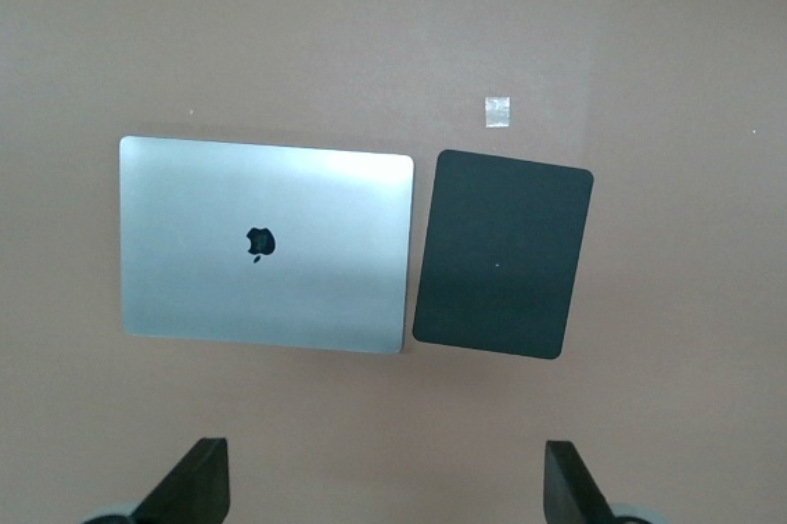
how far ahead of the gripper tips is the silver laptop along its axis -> 397 mm
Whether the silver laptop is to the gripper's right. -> no
